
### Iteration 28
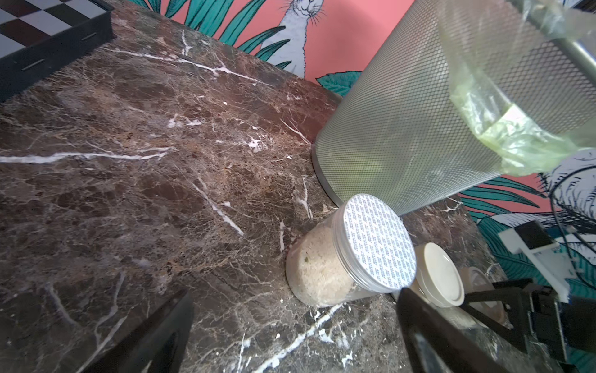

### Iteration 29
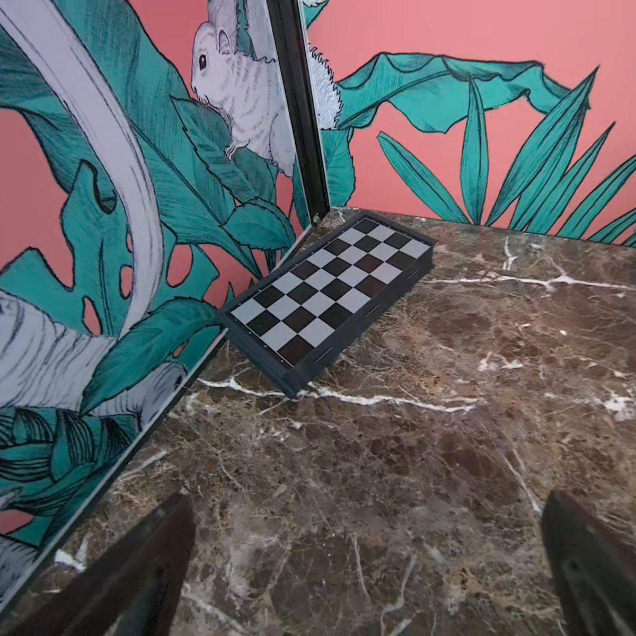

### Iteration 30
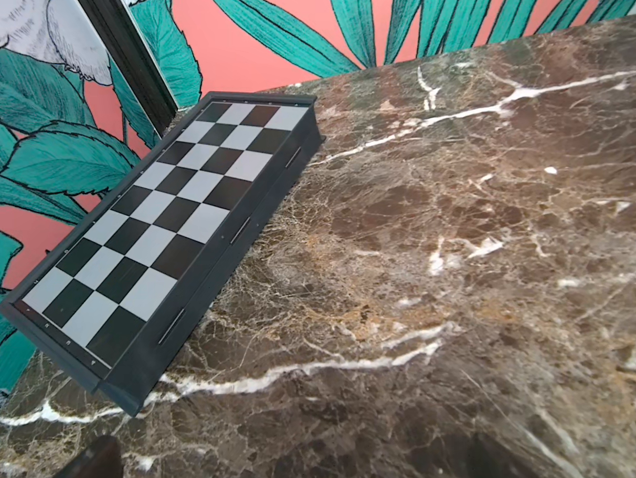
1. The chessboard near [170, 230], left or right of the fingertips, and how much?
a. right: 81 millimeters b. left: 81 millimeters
b
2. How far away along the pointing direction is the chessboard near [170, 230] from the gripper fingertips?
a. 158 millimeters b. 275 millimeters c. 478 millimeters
a
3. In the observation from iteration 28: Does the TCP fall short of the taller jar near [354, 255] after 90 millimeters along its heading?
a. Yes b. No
b
